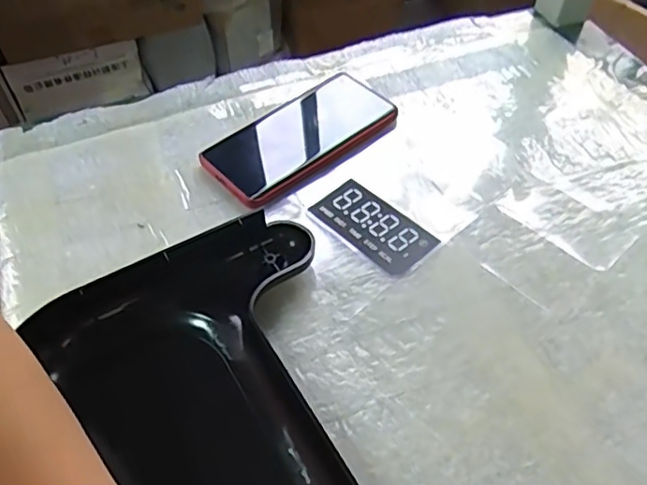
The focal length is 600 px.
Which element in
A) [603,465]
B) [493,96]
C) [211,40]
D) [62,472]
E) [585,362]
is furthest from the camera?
[211,40]

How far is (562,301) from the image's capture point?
41.0cm

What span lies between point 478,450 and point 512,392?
0.04 m

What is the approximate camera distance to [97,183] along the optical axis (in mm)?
484

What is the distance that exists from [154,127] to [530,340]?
35.6 centimetres

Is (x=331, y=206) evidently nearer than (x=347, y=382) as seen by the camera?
No

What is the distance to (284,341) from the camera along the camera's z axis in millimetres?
390

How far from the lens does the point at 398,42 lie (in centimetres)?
62.0

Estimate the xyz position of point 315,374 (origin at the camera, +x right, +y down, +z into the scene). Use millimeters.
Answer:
(-6, 83, 377)

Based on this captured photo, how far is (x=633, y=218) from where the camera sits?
457mm

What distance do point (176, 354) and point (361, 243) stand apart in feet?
0.51

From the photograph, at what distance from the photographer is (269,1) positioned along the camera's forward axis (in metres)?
1.81

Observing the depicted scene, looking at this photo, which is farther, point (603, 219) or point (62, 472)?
point (603, 219)

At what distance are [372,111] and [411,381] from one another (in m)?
0.25

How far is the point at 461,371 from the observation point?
375 millimetres

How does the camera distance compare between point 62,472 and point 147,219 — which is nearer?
point 62,472

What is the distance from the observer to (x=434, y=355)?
1.259 ft

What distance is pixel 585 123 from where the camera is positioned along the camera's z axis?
1.756 ft

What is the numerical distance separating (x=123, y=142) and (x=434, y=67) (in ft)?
1.00

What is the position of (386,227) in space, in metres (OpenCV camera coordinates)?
(0.047, -0.011, 0.454)

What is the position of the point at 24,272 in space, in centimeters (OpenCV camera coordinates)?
(-22.1, 2.2, 43.0)

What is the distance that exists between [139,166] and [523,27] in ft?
1.45

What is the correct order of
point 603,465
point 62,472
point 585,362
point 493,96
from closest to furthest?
point 62,472
point 603,465
point 585,362
point 493,96
